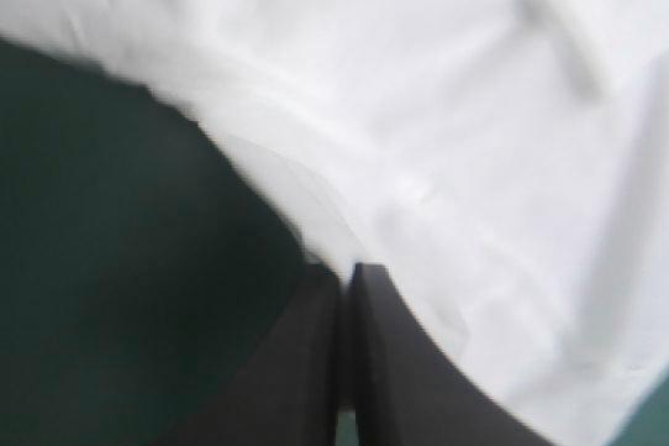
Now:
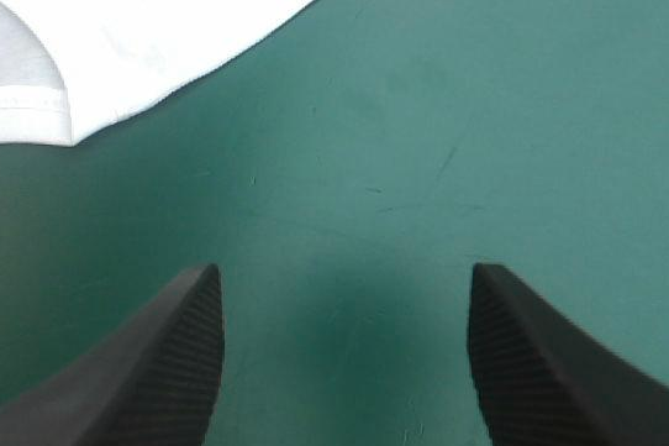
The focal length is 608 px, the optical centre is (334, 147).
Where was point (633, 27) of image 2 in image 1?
out of view
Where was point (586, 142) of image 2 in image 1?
out of view
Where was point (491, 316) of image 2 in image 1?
on the gripper
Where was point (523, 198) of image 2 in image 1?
out of view
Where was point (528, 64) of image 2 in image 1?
out of view
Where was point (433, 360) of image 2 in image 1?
out of view
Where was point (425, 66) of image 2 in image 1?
out of view
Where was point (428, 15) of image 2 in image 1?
out of view
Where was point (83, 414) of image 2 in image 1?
on the gripper
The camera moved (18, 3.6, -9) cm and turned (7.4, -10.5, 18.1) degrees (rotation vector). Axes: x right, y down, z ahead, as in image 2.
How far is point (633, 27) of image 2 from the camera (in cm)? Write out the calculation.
Match in image 1: out of view, so can't triangulate
Depth by eye ~ 29.0 cm
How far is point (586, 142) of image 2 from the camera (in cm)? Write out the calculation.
Match in image 1: out of view, so can't triangulate
Depth by eye ~ 27.9 cm
